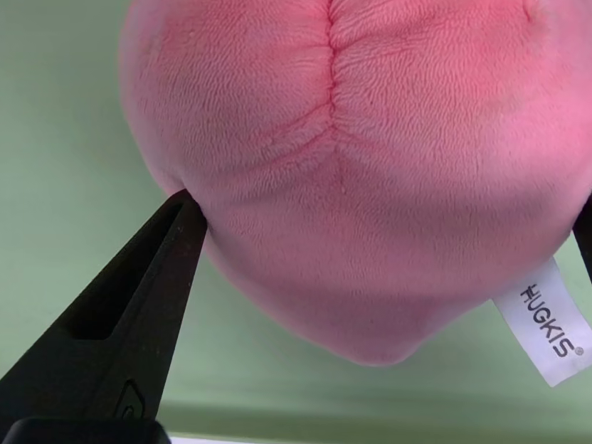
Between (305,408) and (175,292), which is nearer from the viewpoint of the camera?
(175,292)

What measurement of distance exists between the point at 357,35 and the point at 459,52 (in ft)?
0.059

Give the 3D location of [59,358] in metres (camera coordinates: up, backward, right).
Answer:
(-0.020, -0.072, -0.035)

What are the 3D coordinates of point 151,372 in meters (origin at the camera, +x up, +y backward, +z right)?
(-0.027, -0.086, -0.026)

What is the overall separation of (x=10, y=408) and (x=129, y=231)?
5.01 inches

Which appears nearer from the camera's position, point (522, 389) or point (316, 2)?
point (316, 2)

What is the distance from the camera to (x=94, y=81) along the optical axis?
173 mm

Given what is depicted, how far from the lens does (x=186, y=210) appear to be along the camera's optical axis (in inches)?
4.09

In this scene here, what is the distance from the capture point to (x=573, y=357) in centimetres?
13.1

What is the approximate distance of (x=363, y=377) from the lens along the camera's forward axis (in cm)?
19.4

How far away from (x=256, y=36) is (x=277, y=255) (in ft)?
0.147

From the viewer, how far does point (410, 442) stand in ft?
0.660

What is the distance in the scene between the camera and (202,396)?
20.6cm

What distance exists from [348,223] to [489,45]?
0.041 meters

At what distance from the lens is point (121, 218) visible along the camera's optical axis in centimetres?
18.7

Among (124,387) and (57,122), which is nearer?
(124,387)

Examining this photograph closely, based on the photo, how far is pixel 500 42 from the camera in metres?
0.076

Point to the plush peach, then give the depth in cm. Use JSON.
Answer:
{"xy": [371, 153], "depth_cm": 8.2}
